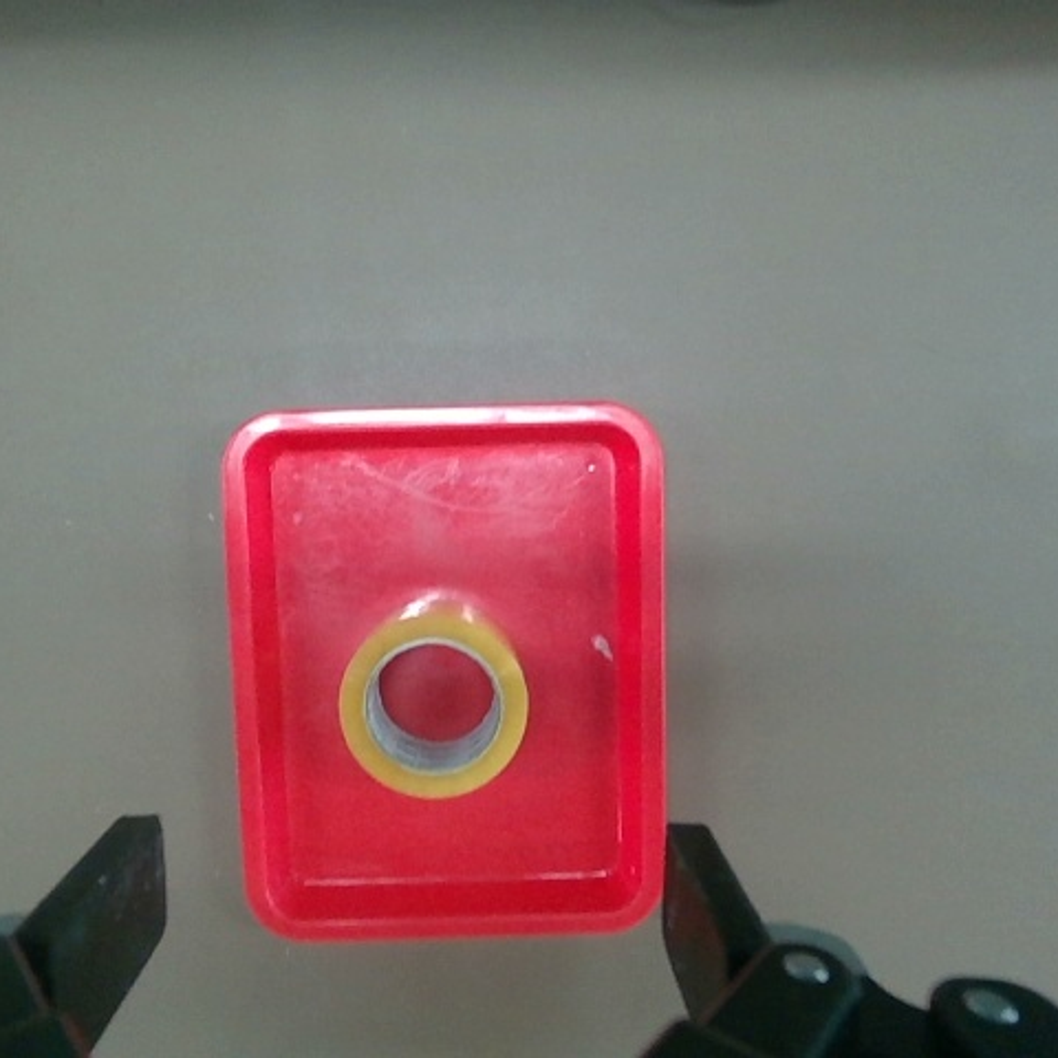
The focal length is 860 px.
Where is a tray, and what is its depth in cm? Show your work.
Position in the image: (294, 858)
Endpoints: (441, 410), (455, 937)
Size in pixels = sqrt((455 - 441)^2 + (937 - 410)^2) = 527 px
True size ≈ 32.9 cm
Distance = focal length * true size / size in pixels = 860 * 32.9 / 527 = 53.7 cm
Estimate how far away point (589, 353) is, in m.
0.535
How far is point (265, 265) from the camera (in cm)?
53.2
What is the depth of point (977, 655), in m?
0.551
